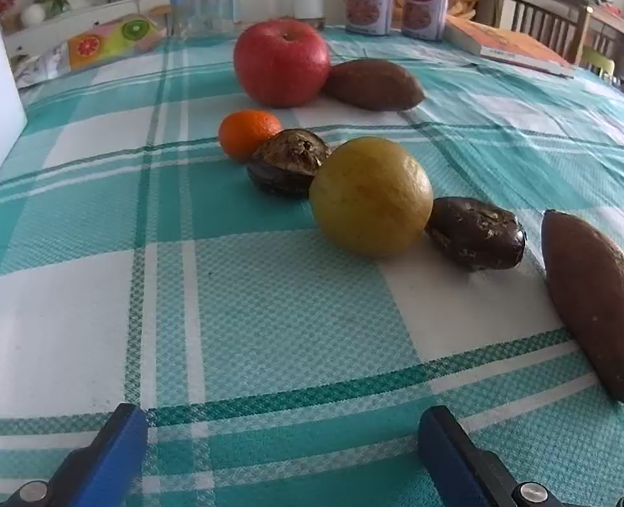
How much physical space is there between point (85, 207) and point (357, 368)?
0.523 ft

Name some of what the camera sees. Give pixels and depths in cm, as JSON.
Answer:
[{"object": "checked tablecloth", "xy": [259, 314], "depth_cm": 14.1}, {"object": "red apple", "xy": [281, 61], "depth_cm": 23.6}, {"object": "yellow round fruit", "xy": [370, 203], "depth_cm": 13.9}, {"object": "long sweet potato", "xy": [596, 303], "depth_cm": 12.4}, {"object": "dark wrinkled fruit", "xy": [287, 172], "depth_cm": 17.4}, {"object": "small orange", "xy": [248, 133], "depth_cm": 19.5}]

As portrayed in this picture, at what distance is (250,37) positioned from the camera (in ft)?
0.78

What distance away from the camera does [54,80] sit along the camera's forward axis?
0.36 metres

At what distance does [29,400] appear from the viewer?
10.6cm

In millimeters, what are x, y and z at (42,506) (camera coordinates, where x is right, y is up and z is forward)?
(-53, -48, 52)

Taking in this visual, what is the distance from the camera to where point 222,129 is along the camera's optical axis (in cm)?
20.0

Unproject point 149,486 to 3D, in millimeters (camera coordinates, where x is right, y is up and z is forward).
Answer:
(-46, -66, 93)

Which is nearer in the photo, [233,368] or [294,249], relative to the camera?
[233,368]

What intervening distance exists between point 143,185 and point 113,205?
2.1 centimetres

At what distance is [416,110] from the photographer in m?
0.28

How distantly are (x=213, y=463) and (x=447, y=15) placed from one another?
0.67 m

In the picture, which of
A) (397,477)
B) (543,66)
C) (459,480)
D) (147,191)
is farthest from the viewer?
(543,66)

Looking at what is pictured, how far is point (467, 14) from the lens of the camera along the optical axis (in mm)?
1527

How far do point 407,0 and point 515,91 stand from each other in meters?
0.22

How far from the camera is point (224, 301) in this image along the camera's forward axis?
0.14m

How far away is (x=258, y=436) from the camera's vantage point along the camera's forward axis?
0.11 m

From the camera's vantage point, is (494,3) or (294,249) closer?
(294,249)
